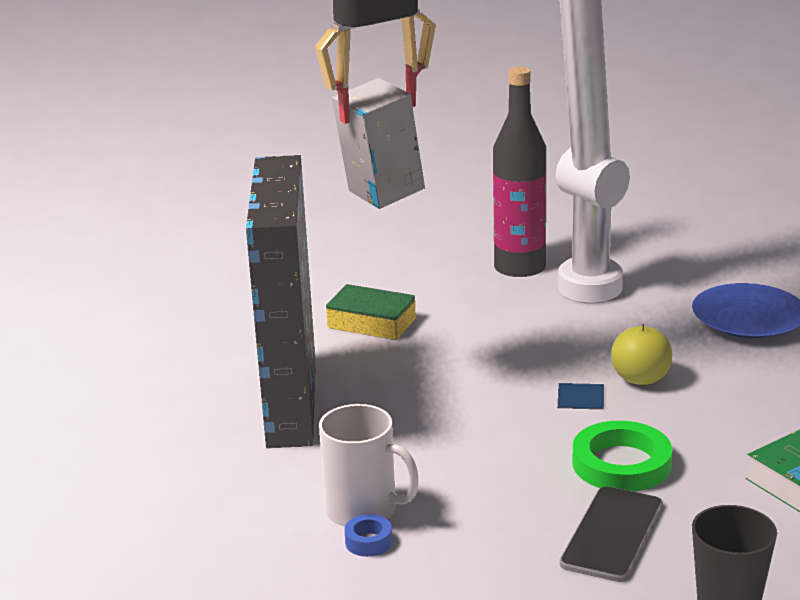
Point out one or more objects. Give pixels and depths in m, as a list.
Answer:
- sponge (371, 311): 2.099 m

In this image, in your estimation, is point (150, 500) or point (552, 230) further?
point (552, 230)

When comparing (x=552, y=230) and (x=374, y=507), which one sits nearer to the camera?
(x=374, y=507)

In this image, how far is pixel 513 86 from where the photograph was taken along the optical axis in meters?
2.148

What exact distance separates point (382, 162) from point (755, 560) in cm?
64.6

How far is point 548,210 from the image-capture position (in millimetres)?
2457

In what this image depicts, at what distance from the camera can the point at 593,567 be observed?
1634 millimetres

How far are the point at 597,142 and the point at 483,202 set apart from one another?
1.448ft

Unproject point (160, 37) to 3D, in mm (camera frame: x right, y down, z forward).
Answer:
(-510, -559, 3317)

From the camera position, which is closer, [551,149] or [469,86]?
[551,149]

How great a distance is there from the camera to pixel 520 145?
216.7 cm

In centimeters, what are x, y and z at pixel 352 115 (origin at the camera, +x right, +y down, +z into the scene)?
(-5.5, -21.5, 181.3)

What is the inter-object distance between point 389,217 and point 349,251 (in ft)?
0.436

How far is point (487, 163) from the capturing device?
2636 millimetres

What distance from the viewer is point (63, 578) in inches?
65.52

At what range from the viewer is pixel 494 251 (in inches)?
89.39

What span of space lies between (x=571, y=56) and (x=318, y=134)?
85.1cm

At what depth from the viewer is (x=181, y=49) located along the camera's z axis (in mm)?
3240
